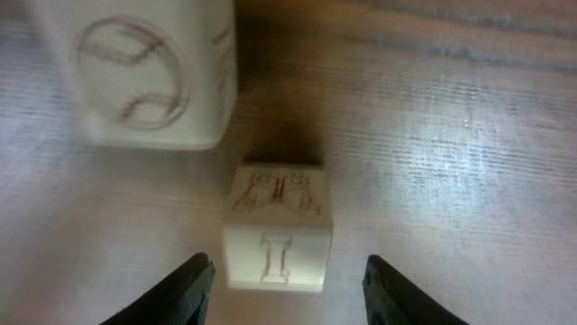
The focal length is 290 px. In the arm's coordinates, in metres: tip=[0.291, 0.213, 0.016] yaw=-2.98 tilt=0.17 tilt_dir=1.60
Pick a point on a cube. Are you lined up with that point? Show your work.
Cube: pixel (277, 233)
Going straight down, the gripper lands at: (285, 268)
Offset right in the picture: about -0.002 m
Offset up in the picture: about 0.020 m
Picture right, in the arm's axes = (cos(yaw), sin(yaw)) = (cos(-2.98), sin(-2.98)) = (-0.987, -0.161)
Picture up, in the arm's axes = (-sin(yaw), cos(yaw)) = (0.161, -0.987)
Move = offset right * picture right + offset up * picture up = -0.002 * (-0.987, -0.161) + 0.020 * (0.161, -0.987) = (0.005, -0.019) m
Target = tip + move = (0.291, 0.213) + (0.005, -0.019) = (0.296, 0.194) m
Length of the move = sqrt(0.005^2 + (-0.019)^2) = 0.01965 m
Lined up (within 0.02 m)? 0.01965 < 0.02, so yes
